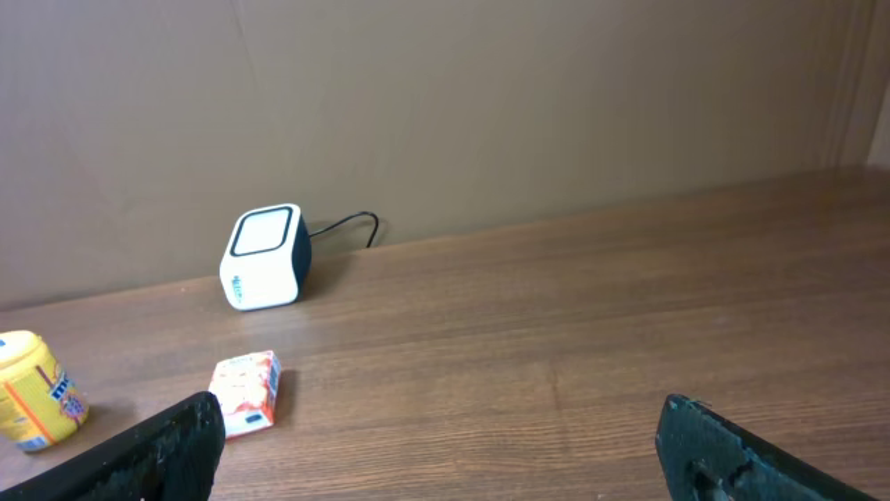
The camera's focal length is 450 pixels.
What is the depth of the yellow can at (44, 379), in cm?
38.3
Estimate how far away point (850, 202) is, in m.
0.513
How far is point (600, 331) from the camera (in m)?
0.392
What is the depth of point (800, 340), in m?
0.340
